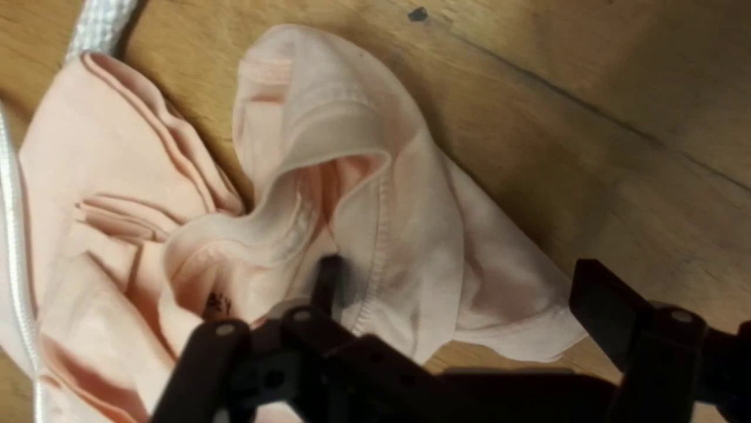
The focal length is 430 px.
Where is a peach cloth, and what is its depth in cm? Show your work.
Pixel: (149, 244)
Endpoints: (30, 250), (475, 183)
Size in the image = sqrt((475 - 30)^2 + (250 - 183)^2) = 450 px
Actual size: about 19.0 cm
Depth = focal length * actual size / size in the image = 430 * 19.0 / 450 = 18.2 cm
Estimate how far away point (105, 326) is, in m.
0.160
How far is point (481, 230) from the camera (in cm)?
16.0
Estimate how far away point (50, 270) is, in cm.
18.2
